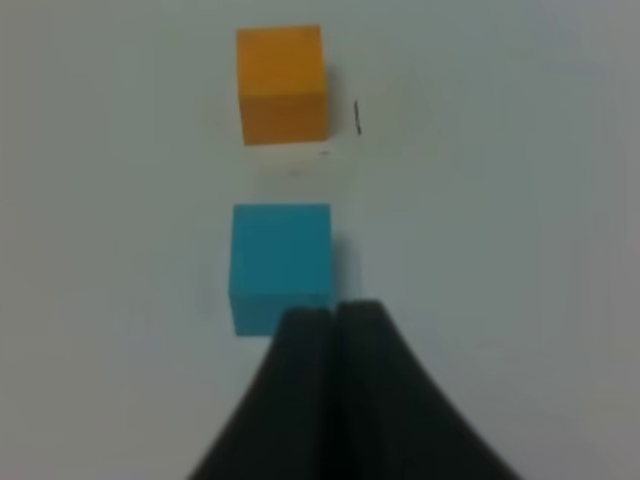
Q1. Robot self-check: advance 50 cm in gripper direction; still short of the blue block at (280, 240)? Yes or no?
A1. No

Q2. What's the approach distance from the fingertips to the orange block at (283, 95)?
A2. ~280 mm

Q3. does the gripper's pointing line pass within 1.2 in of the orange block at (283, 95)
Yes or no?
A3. No

